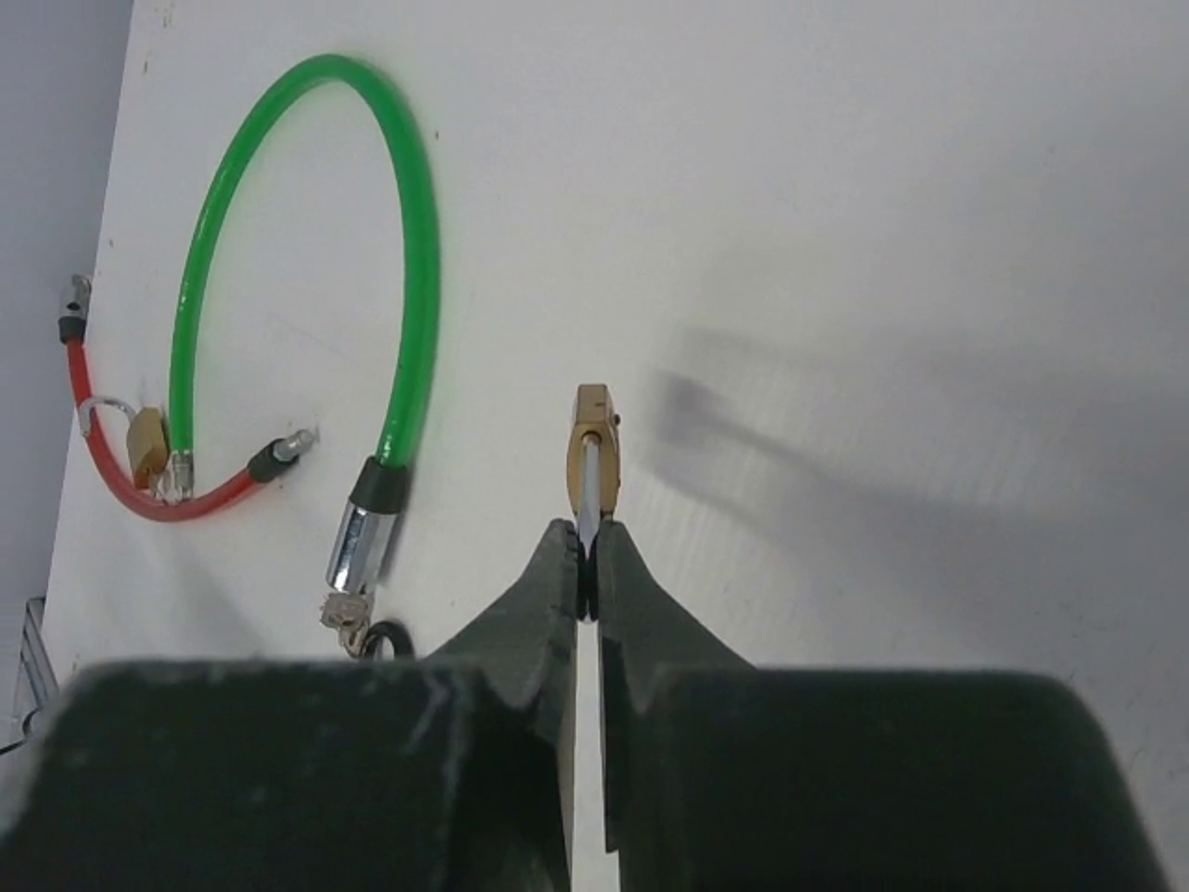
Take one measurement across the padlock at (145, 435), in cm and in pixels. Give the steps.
Actual size: about 5.4 cm
Edges: (141, 410), (153, 483)
Apparent size = sqrt((153 - 141)^2 + (483 - 410)^2) = 74 px
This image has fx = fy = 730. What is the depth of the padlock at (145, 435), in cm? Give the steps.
Distance from the camera = focal length * actual size / apparent size = 730 * 5.4 / 74 = 53.3 cm
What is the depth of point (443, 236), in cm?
30.3
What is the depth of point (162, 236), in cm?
55.0
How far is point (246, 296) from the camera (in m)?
0.438
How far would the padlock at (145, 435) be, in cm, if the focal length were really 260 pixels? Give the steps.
Distance from the camera = focal length * actual size / apparent size = 260 * 5.4 / 74 = 19.0 cm
